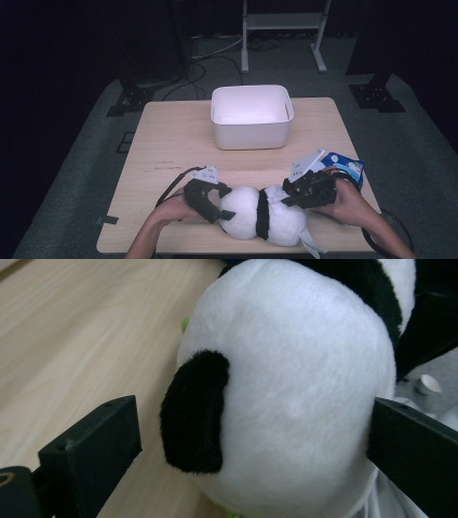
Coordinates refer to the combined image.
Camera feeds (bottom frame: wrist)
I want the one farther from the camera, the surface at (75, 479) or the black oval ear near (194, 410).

the black oval ear near (194, 410)

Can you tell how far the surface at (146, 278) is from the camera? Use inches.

10 in

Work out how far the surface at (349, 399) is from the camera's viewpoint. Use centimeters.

10 cm

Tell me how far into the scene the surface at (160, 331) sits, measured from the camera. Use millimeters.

216 mm

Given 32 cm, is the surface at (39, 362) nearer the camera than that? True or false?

true

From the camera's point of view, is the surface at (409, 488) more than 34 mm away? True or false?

true

